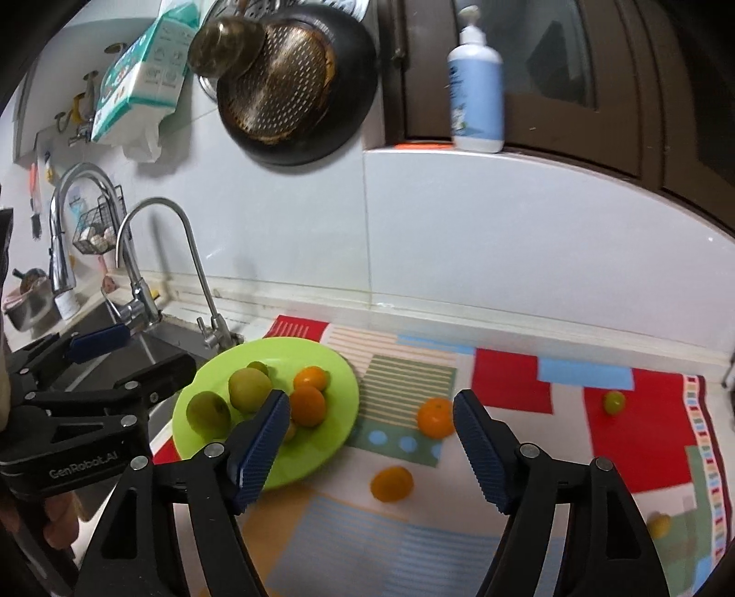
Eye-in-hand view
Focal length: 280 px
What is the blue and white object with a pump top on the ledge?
A pump bottle
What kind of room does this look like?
It looks like a kitchen, with a sink next to a counter.
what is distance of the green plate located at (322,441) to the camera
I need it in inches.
9.5
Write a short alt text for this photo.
A two-fingered gripper reaches toward fruit on a colorful patchwork cloth, beside a green plate holding more fruit.
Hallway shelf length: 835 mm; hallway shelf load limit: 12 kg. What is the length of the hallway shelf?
835 mm
